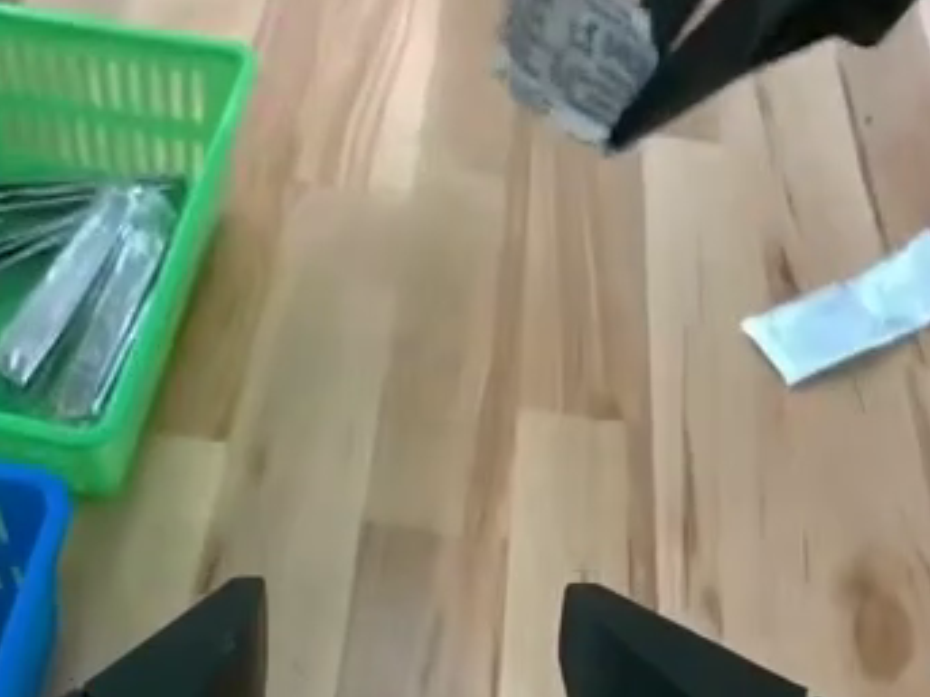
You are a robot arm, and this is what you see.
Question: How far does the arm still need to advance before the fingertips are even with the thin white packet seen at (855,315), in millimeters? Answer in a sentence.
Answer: The forward offset of the thin white packet seen at (855,315) from the gripper's fingertips along the gripper's pointing direction is 215 mm.

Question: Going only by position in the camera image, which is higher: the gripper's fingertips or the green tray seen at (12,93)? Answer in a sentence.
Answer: In the camera image, the green tray seen at (12,93) appears higher than the gripper's fingertips.

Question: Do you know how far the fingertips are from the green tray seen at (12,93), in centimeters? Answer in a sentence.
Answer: Measured from the fingertips, the green tray seen at (12,93) is 27.2 cm away.

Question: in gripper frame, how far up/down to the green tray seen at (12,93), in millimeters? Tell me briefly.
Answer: It's 79 mm up.

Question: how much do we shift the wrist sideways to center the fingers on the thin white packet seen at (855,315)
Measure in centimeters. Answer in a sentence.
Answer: To be in line with the thin white packet seen at (855,315), the fingertips should slide 17.2 cm right.

